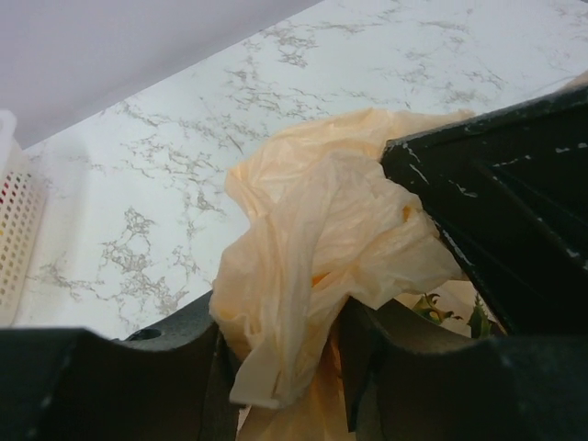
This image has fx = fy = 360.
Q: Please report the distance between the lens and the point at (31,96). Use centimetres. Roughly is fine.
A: ~51 centimetres
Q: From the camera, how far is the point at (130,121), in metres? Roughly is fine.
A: ~0.52 metres
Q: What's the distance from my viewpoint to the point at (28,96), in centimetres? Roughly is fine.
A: ~51 centimetres
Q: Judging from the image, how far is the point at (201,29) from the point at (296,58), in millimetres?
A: ~163 millimetres
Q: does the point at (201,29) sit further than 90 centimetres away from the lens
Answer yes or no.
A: No
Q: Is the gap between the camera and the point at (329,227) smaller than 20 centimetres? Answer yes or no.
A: Yes
